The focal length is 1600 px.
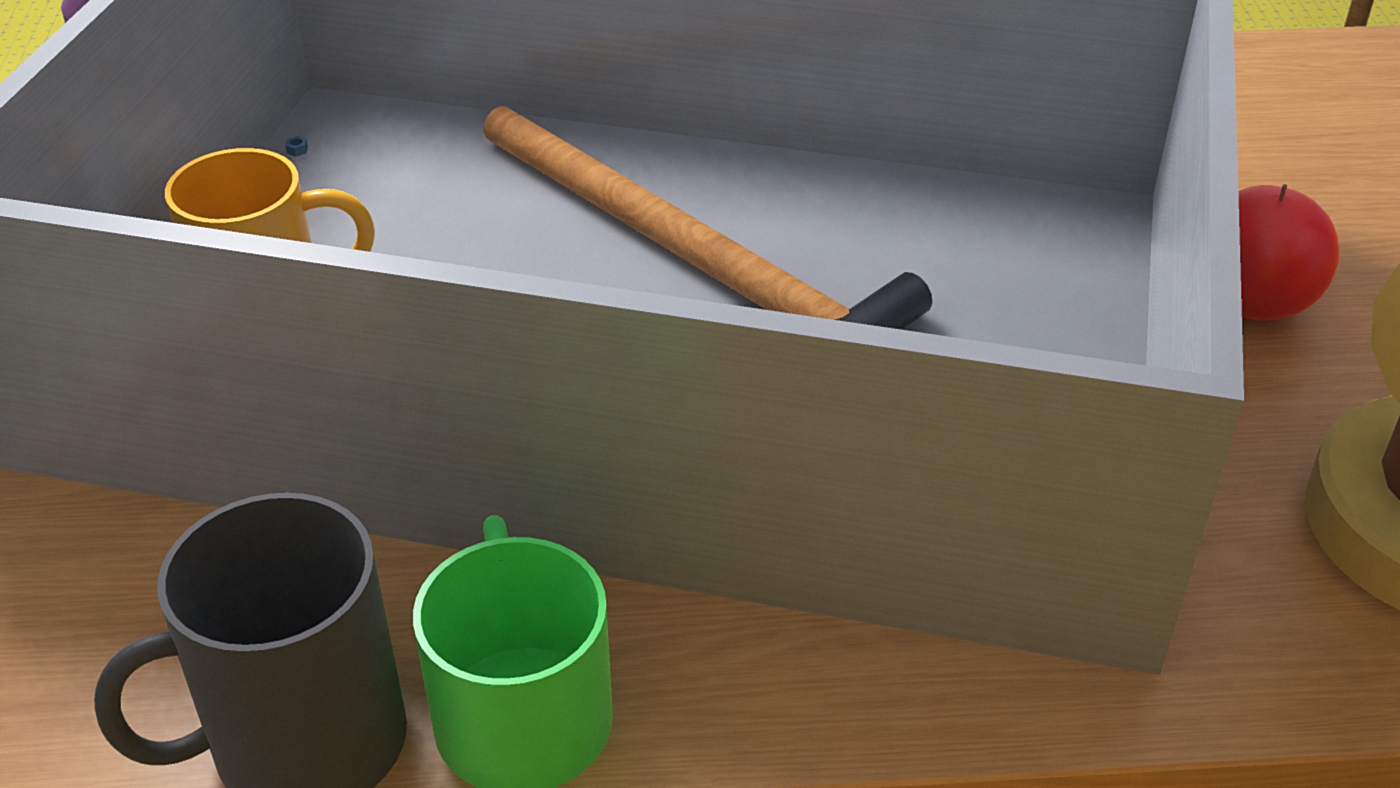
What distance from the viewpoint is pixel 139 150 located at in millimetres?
910

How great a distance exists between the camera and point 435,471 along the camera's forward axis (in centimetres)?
75.8

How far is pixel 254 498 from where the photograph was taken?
2.182ft

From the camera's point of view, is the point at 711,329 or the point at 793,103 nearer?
the point at 711,329

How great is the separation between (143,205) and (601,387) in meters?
0.374

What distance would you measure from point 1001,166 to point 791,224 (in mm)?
147

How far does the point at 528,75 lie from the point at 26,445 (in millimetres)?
414

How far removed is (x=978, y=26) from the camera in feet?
3.175

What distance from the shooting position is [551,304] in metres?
0.672

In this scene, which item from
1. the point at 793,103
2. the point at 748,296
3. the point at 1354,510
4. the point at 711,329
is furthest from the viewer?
the point at 793,103

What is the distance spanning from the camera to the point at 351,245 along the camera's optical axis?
0.976 metres

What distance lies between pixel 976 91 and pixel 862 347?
0.402m

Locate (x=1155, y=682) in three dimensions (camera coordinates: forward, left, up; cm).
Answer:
(73.2, -20.9, -13.2)

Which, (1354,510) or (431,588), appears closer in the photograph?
(431,588)

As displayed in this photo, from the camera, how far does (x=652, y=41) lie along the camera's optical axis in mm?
1027

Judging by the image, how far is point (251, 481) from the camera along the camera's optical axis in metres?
0.795

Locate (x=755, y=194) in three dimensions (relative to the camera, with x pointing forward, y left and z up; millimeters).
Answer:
(1017, -35, 127)
